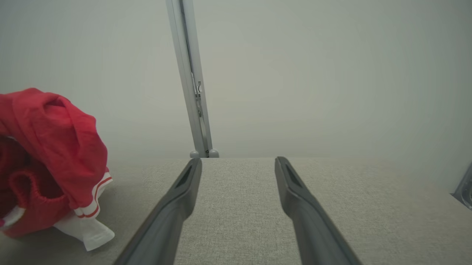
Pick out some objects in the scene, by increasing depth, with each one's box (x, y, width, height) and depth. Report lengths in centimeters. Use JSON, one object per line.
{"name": "black plastic part", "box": [115, 158, 87, 107], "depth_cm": 5.8}
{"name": "black plastic part", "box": [275, 157, 86, 108], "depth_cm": 5.9}

